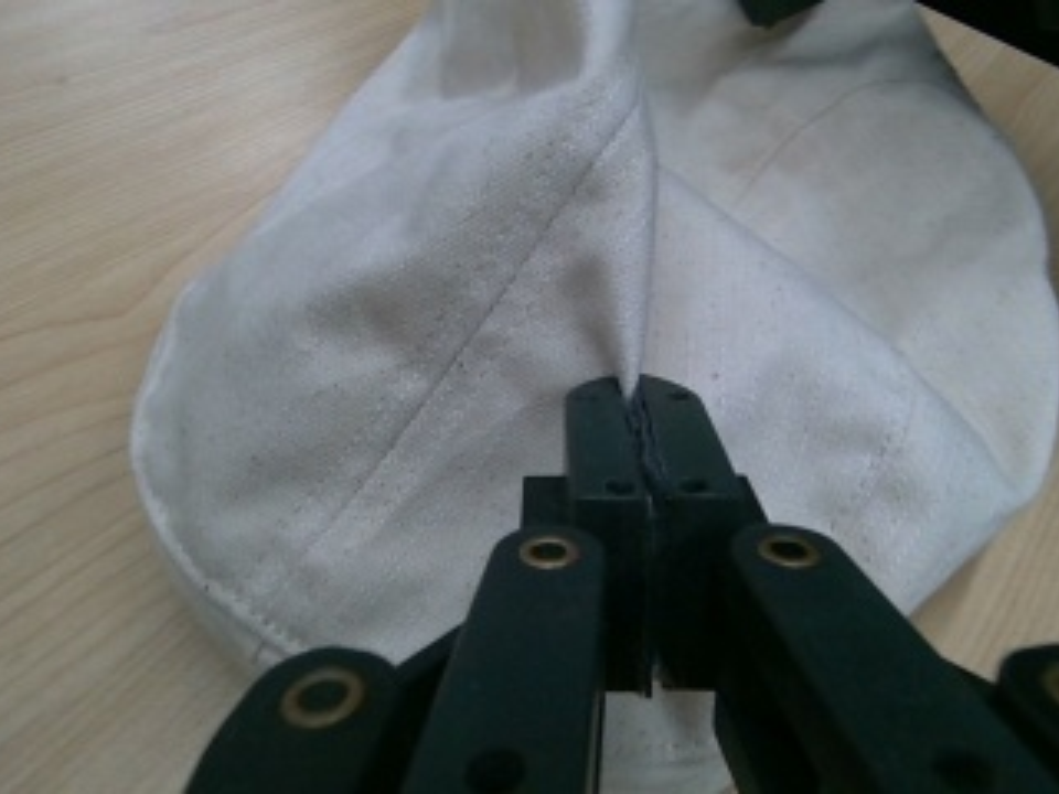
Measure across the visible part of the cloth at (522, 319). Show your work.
True size: about 22.6 cm
Edges: (153, 358), (1045, 265)
Apparent size = sqrt((1045 - 153)^2 + (358 - 265)^2) = 897 px
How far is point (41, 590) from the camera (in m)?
0.134
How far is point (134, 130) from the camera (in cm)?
21.1
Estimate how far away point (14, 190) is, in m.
0.193
